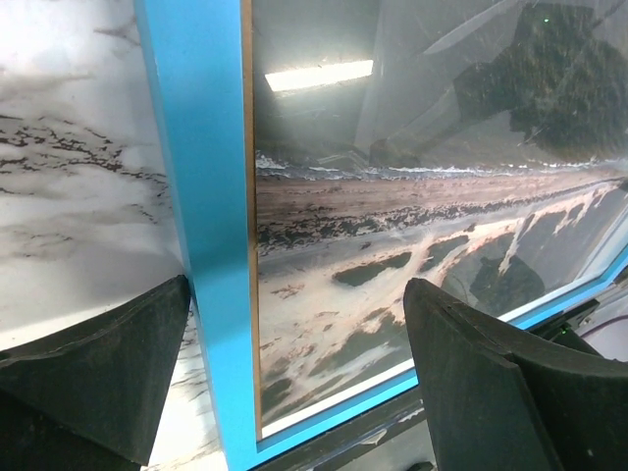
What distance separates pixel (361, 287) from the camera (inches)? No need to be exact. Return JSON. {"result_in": 8}
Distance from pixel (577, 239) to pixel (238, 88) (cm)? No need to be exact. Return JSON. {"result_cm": 33}
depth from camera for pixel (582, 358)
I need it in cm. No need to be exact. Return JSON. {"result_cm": 7}
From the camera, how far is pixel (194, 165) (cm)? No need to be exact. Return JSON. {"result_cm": 11}
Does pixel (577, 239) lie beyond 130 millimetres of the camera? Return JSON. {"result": true}
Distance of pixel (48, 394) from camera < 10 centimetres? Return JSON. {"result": true}
